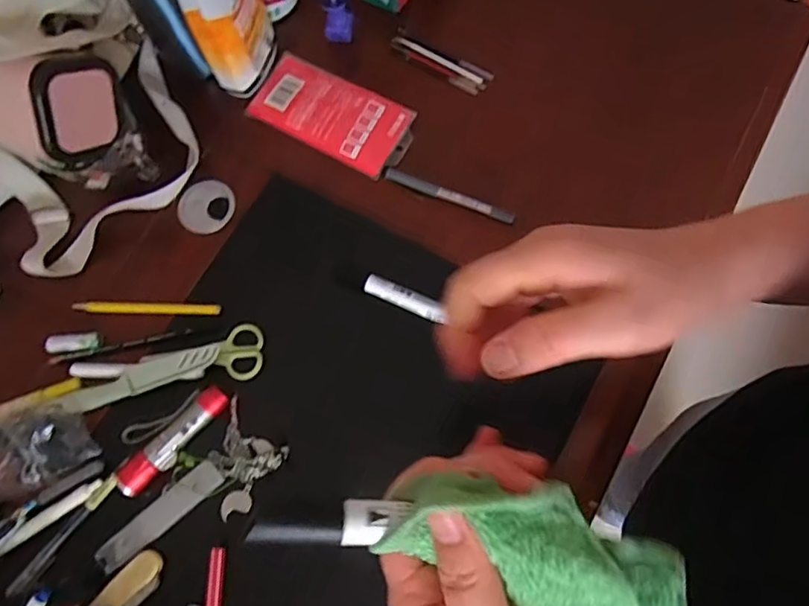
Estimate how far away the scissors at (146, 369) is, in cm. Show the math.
Opposite edges: (66, 412), (264, 338)
Real size parallel to the image plane: about 19.3 cm
Apparent size = sqrt((264 - 66)^2 + (412 - 338)^2) = 211 px
Focal length: about 590 px
Distance from the camera = focal length * real size / apparent size = 590 * 19.3 / 211 = 54.0 cm
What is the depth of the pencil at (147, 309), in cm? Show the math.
Opposite edges: (71, 307), (221, 310)
Real size parallel to the image plane: about 14.6 cm
Apparent size = sqrt((221 - 71)^2 + (310 - 307)^2) = 150 px
Distance from the camera = focal length * real size / apparent size = 590 * 14.6 / 150 = 57.4 cm
